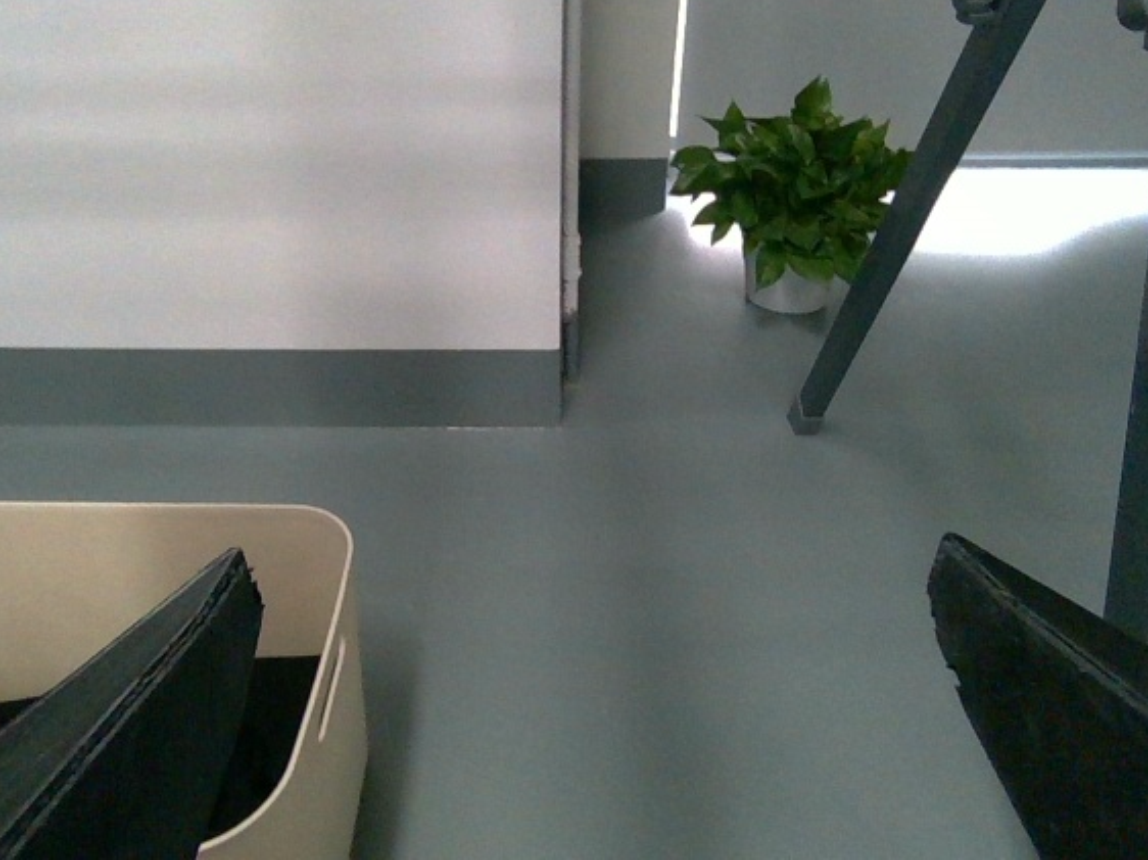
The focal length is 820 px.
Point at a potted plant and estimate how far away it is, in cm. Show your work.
Location: (803, 180)
Edges: (742, 227), (887, 124)
Apparent size = √((887 - 742)² + (227 - 124)²) = 178 px
Real size ≈ 28.0 cm
Depth = focal length × real size / apparent size = 820 × 28.0 / 178 = 129.0 cm
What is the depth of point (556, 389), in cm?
108.1
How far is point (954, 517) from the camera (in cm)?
93.9
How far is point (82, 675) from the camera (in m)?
0.075
